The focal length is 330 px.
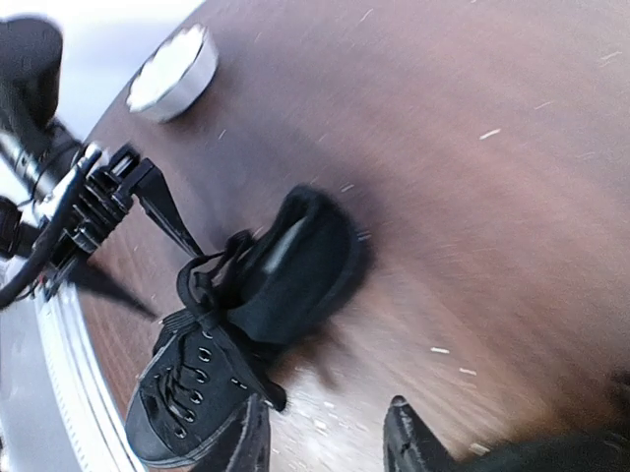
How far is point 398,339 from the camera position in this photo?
0.195m

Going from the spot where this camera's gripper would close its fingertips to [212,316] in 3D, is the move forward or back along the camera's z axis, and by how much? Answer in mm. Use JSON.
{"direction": "forward", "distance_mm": 88}

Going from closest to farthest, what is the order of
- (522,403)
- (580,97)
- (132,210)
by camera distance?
(522,403), (580,97), (132,210)

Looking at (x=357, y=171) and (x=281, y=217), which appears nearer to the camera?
(x=281, y=217)

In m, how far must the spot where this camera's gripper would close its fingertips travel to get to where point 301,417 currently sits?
0.131

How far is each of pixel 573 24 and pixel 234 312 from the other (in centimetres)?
37.4

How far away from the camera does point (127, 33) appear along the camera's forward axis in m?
0.478

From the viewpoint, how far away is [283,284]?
18.2cm

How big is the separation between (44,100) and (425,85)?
27.6 cm

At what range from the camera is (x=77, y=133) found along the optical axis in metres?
0.537

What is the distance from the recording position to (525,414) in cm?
14.8

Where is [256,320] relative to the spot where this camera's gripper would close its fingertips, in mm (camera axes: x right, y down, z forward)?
(-37, -6, 90)

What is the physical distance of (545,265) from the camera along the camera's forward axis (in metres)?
0.171

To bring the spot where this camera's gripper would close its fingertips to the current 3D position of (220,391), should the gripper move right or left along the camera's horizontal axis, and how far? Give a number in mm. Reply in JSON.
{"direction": "left", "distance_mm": 63}

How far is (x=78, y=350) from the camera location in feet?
1.078

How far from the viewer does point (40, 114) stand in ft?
0.493

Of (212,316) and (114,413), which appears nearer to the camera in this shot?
(212,316)

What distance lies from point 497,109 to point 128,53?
2.069 ft

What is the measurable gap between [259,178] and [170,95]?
17.4 cm

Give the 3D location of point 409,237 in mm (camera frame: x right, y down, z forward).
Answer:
(58, 2, 214)

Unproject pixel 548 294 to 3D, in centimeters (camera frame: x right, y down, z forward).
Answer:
(13.7, 3.6, 16.5)

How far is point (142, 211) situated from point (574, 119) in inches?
16.82

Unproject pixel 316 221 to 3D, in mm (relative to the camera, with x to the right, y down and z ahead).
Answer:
(-2, -7, 185)

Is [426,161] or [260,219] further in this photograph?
[260,219]

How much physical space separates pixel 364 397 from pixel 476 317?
8.5 cm

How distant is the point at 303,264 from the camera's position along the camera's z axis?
0.184m

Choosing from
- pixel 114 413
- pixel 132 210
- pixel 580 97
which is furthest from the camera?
pixel 132 210
